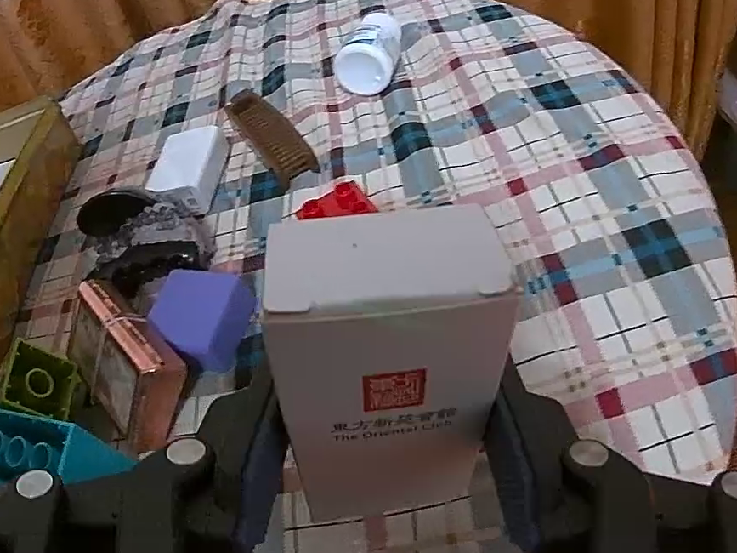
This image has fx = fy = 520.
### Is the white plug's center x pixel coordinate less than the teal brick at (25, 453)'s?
No.

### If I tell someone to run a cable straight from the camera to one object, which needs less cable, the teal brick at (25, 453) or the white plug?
The teal brick.

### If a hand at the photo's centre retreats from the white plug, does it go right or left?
Right.

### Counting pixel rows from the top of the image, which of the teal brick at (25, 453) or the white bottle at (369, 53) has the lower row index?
The white bottle.

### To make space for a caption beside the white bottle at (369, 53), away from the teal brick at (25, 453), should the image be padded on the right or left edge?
Right.

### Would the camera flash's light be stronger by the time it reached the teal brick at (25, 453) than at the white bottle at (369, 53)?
Yes.

